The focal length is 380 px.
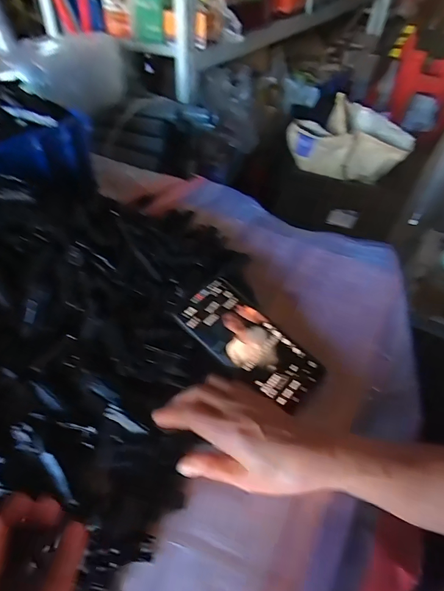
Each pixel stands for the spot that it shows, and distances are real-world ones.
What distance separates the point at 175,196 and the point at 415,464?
50.8 centimetres

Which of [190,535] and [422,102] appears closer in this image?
[190,535]

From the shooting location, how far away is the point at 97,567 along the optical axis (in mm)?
272

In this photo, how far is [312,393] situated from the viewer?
0.383 m

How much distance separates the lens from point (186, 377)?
37.8cm

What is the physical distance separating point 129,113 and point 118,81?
8.9cm

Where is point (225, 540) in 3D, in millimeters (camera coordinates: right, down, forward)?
(3, 195, 300)

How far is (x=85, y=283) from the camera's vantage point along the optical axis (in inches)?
16.10

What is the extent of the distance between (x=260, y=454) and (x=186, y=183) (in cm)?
51.5

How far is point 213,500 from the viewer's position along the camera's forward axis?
1.048 ft

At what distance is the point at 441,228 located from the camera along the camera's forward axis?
1024 millimetres

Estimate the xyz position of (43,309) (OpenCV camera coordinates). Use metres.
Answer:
(-0.182, 0.015, 0.384)

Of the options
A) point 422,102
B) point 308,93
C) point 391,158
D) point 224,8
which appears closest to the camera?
point 224,8

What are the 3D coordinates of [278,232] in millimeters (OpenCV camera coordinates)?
(89, -100, 596)

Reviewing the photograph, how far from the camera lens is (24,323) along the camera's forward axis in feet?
1.241

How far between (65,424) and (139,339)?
0.103 meters

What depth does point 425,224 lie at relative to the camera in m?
1.051

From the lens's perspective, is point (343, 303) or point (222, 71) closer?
point (343, 303)

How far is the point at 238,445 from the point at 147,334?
0.505 feet

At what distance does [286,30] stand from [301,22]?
102 mm

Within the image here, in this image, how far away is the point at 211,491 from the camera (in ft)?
1.062

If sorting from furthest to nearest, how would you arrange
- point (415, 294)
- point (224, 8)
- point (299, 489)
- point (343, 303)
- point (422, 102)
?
point (422, 102) → point (224, 8) → point (415, 294) → point (343, 303) → point (299, 489)

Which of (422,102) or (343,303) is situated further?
(422,102)
